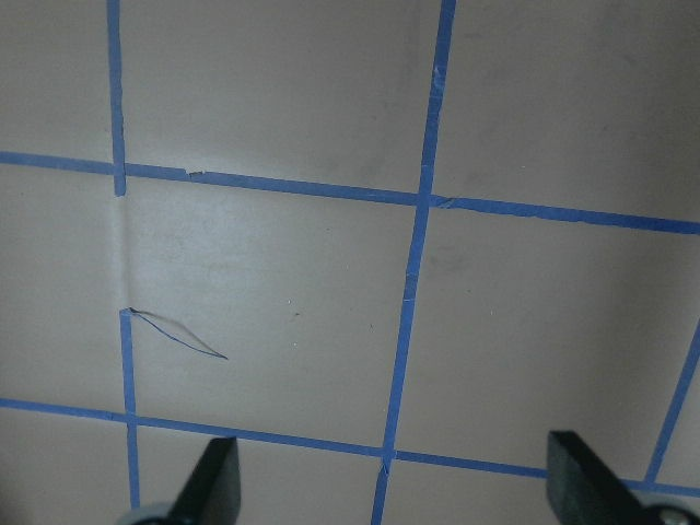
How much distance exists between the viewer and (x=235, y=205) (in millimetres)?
412

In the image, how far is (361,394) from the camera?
17.94 inches

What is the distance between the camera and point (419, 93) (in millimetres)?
374

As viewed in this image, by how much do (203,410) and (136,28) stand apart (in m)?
0.33

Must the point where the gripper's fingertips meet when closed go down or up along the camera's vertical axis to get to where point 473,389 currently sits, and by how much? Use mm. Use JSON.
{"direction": "down", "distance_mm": 54}

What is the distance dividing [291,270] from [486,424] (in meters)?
0.22

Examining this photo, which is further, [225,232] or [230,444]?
[225,232]

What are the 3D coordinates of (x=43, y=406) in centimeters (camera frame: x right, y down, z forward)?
(-29.8, 13.9, 48.9)

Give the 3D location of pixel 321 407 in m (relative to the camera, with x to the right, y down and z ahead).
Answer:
(-0.028, 0.132, 0.463)

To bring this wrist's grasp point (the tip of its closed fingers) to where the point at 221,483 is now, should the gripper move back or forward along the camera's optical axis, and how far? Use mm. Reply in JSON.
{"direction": "back", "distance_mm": 34}

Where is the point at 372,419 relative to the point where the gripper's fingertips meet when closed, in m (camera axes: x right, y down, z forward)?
(0.007, 0.085, 0.303)

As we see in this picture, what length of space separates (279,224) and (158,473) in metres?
0.29

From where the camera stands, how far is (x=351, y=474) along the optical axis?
1.585 ft

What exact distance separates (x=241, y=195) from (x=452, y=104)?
0.582 feet

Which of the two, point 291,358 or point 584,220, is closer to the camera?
point 584,220

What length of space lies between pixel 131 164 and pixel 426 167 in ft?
0.77

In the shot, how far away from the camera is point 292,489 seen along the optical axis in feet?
1.62

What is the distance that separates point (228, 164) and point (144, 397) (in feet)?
0.78

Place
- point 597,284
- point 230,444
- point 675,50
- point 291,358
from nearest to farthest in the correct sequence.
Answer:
point 230,444
point 675,50
point 597,284
point 291,358

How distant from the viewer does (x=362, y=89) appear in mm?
376

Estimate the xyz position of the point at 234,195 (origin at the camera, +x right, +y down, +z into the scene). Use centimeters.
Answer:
(-9.5, -5.4, 40.9)

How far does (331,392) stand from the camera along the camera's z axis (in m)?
0.46

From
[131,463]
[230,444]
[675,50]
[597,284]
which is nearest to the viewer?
[230,444]

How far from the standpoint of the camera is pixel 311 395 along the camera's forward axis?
18.13 inches

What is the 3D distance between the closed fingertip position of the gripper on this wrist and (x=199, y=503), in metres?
0.07

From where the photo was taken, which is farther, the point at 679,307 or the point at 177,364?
the point at 177,364

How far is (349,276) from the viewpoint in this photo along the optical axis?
422mm
